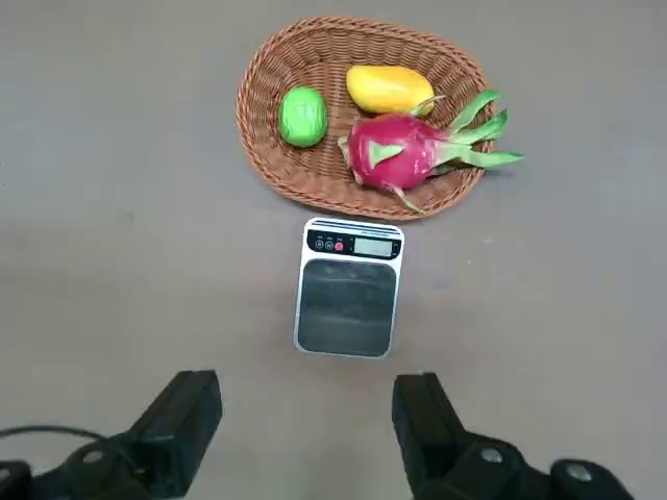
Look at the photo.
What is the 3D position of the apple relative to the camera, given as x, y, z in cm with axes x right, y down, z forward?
(-4.1, -17.7, 51.9)
